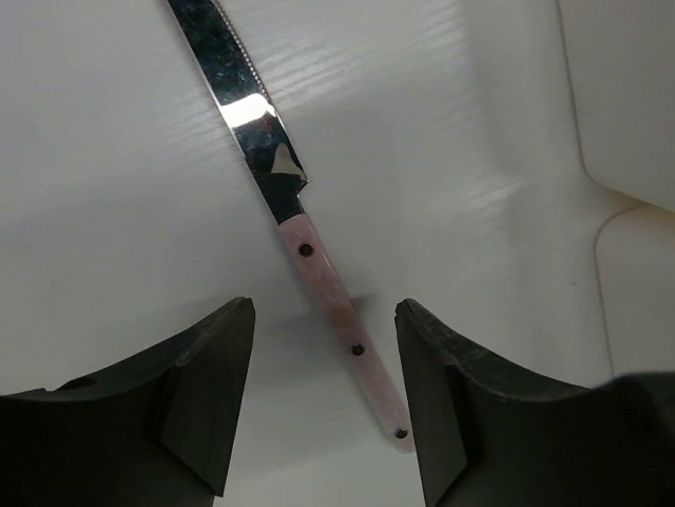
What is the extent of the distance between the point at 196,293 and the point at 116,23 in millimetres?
94

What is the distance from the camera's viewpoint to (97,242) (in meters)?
0.151

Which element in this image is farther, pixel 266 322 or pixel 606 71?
pixel 266 322

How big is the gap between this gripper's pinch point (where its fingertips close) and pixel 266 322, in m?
0.029

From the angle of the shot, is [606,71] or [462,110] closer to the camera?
[606,71]

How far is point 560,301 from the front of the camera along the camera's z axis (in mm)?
169

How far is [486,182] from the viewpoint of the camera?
152 mm

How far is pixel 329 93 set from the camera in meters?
0.140

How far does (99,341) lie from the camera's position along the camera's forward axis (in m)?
0.163

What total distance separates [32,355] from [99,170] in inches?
3.23

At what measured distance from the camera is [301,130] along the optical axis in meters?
0.143

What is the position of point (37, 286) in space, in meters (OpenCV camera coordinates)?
(-0.115, 0.010, 0.155)

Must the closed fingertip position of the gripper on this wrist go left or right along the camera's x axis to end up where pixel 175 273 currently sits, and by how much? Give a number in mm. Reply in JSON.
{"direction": "left", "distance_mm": 57}

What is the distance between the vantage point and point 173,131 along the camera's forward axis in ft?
0.462

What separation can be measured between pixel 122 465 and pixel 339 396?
121 mm

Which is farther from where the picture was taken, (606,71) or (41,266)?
(41,266)

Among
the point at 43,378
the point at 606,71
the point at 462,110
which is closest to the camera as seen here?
the point at 606,71

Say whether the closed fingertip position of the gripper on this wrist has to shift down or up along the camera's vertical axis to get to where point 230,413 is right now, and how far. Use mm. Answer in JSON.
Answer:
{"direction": "down", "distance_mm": 28}

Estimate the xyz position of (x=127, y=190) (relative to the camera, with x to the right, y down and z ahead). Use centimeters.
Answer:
(-7.6, -2.4, 14.6)

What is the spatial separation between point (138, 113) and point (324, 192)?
68 millimetres

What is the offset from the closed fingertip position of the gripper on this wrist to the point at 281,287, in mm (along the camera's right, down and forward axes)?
(-17, -5, 10)

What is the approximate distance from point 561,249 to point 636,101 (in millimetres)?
64

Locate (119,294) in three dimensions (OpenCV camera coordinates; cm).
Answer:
(-8.5, 1.3, 15.7)

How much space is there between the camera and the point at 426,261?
160 mm

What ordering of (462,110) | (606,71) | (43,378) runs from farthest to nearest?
(43,378) > (462,110) > (606,71)

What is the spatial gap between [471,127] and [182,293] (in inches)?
4.87

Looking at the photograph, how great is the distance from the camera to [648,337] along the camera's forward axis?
0.142m
